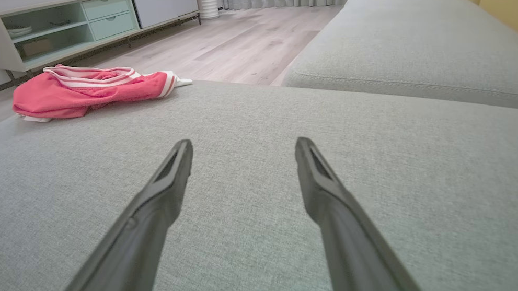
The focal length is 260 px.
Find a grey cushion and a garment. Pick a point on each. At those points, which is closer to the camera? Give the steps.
Grey cushion: pixel (455, 169), depth: about 22.1 cm
Garment: pixel (57, 95), depth: about 39.7 cm
Depths: 22.1 < 39.7
Closer to the camera: grey cushion
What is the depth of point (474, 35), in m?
0.601
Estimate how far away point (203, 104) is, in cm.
39.1
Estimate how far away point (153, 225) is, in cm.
6.8
